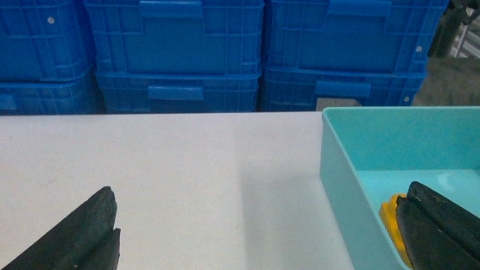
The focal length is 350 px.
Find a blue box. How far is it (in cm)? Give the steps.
Position in the image: (152, 27)
Edges: (89, 14), (261, 16)
Apparent size = √((261 - 89)² + (16 - 14)²) = 172 px
Real size ≈ 29.2 cm
Depth = focal length × real size / apparent size = 350 × 29.2 / 172 = 59.4 cm
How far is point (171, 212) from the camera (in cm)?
42.5
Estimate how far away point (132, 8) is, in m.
0.581
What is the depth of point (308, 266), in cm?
36.2
